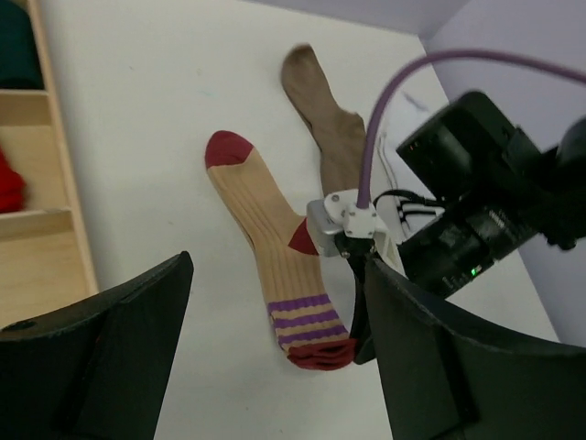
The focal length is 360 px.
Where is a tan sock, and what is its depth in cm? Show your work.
Pixel: (309, 330)
Edge pixels: (230, 132), (328, 370)
Apparent size = sqrt((328 - 230)**2 + (370 - 132)**2) = 257 px
Actual size ~ 28.2 cm
Depth = focal length * actual size / apparent size = 360 * 28.2 / 257 = 39.5 cm
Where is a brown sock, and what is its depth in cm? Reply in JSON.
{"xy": [336, 128], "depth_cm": 53.0}
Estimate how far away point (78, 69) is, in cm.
38.4
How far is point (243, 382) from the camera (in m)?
0.355
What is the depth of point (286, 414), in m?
0.363
